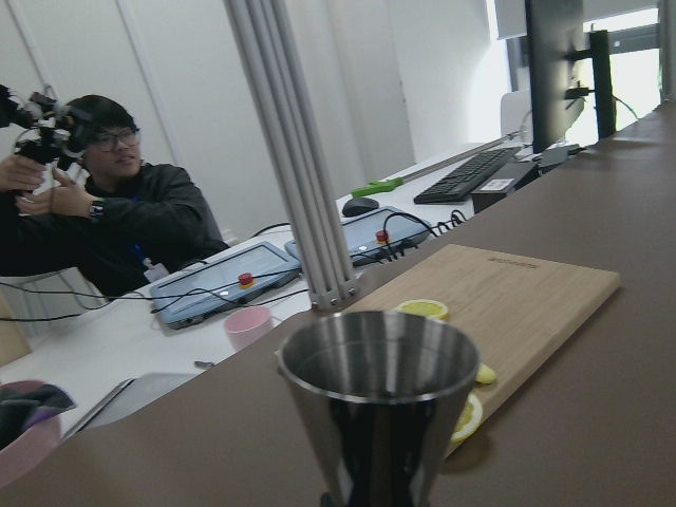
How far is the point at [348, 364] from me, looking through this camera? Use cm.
About 13.1 cm.
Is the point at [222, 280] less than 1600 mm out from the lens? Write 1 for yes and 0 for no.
1
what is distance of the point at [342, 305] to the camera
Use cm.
Maybe 64.6 cm.
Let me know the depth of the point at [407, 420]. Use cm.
9.9 cm from the camera.
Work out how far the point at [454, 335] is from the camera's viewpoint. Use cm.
It's roughly 12.0 cm from the lens.
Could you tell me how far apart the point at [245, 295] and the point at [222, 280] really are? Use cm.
Somewhere around 10.8 cm.
